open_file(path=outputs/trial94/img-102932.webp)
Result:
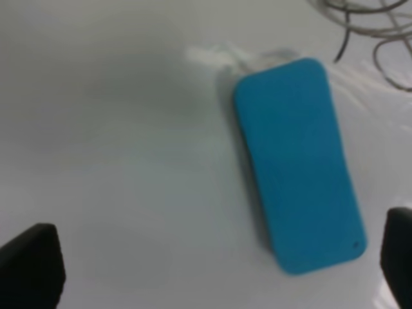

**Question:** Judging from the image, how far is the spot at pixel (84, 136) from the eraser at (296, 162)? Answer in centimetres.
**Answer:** 10.1 cm

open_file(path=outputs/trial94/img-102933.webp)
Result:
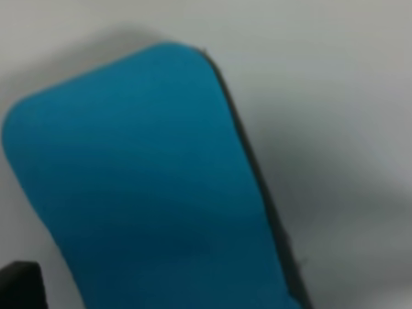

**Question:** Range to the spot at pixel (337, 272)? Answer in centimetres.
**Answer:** 12.3 cm

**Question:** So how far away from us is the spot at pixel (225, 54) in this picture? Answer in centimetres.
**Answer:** 12.1 cm

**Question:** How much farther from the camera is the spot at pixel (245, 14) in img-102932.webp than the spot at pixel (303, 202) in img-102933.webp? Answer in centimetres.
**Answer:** 6.2 cm

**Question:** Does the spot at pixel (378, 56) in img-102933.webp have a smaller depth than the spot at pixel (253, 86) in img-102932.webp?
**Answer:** Yes

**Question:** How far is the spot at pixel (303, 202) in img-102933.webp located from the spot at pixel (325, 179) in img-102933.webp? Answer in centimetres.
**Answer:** 0.7 cm

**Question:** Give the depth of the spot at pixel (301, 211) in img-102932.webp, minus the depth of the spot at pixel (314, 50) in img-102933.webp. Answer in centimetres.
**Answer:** 6.4 cm

